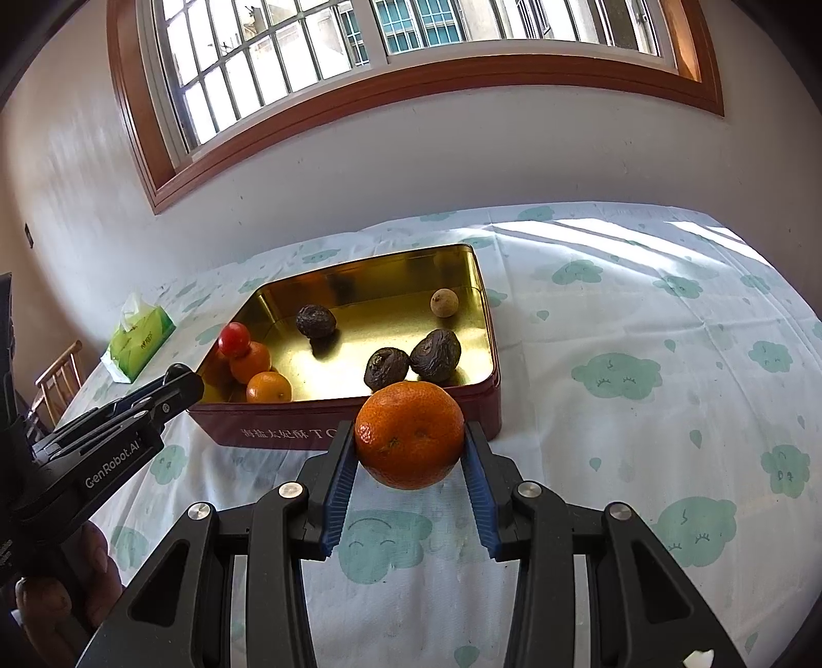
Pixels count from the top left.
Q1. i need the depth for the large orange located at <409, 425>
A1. About 4.1 inches.

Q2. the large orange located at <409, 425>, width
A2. About 1.5 inches.

